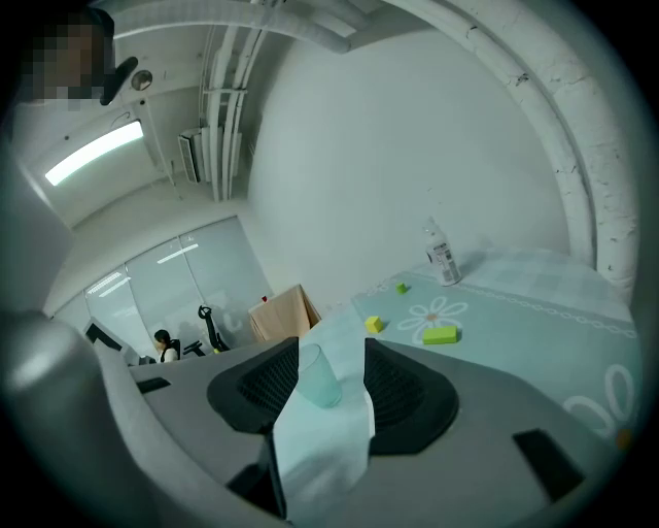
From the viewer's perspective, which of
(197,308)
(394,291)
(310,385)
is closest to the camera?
(310,385)

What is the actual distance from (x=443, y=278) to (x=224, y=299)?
8.724 feet

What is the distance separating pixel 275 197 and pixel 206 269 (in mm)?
1599

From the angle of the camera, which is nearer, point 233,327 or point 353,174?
point 353,174

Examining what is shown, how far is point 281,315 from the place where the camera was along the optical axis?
198.8 centimetres

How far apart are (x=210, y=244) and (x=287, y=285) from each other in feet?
4.761

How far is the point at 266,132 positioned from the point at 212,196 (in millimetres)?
1698

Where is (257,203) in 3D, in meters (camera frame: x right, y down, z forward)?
(-1.104, -0.914, 2.166)

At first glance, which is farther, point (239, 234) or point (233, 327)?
point (239, 234)

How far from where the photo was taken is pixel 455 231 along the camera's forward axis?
1.918ft

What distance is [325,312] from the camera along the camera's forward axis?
1.920m

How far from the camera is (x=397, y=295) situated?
0.492 metres

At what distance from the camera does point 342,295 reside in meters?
1.459

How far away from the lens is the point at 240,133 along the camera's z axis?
1.425 meters

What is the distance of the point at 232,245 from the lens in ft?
7.697

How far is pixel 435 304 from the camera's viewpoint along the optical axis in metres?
0.333

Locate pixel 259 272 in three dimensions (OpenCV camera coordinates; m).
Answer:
(-1.193, 0.155, 2.504)

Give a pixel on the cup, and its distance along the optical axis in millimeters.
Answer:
[319,378], 207 millimeters
